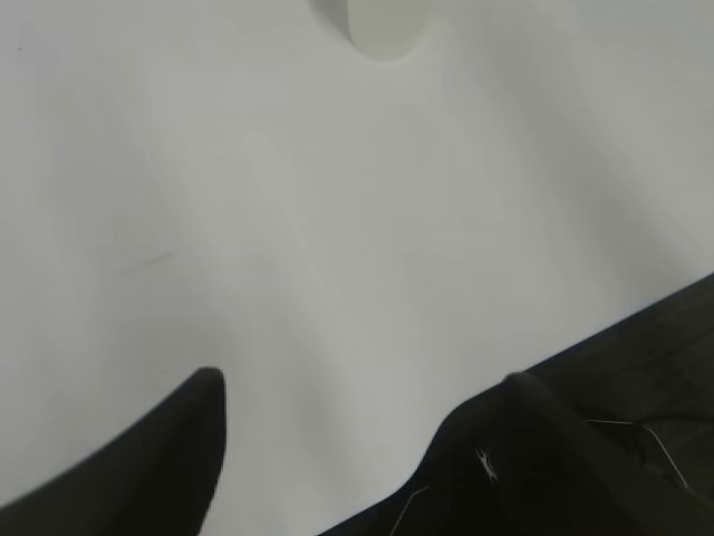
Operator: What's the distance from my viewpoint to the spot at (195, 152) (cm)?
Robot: I'd estimate 35.4 cm.
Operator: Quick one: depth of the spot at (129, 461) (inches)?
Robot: Maybe 3.2 in.
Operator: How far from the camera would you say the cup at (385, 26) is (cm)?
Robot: It's about 35.8 cm away.
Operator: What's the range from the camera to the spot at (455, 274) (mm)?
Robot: The spot at (455, 274) sits about 337 mm away.
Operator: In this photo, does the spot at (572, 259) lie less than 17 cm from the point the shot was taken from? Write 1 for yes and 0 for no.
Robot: 0
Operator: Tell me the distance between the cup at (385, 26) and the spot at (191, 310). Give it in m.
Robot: ~0.217 m
